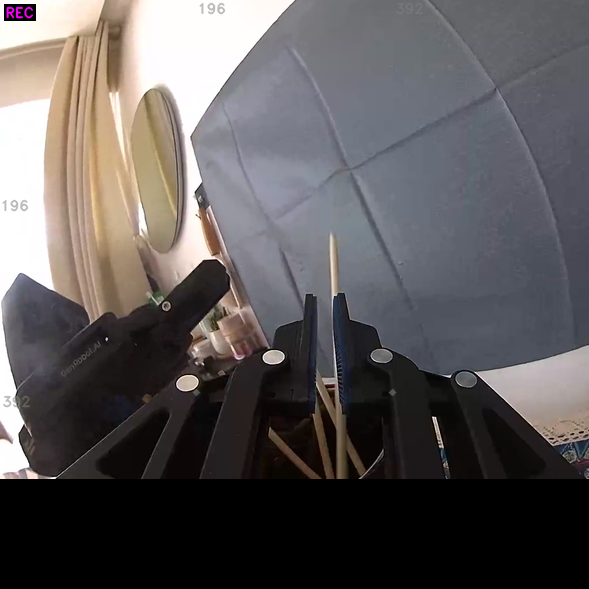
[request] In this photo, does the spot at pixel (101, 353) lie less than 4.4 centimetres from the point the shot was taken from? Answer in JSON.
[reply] {"value": false}
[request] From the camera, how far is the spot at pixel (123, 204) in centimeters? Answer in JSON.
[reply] {"value_cm": 109.8}
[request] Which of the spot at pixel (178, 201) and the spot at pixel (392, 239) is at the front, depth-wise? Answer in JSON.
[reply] {"value": "spot at pixel (392, 239)"}
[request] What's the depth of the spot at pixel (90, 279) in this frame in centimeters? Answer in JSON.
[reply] {"value_cm": 84.5}
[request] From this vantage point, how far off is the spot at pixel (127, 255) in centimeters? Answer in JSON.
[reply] {"value_cm": 103.3}
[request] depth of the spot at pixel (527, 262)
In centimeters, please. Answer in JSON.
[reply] {"value_cm": 20.8}
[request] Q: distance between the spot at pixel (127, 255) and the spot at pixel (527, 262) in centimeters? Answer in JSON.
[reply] {"value_cm": 126.2}
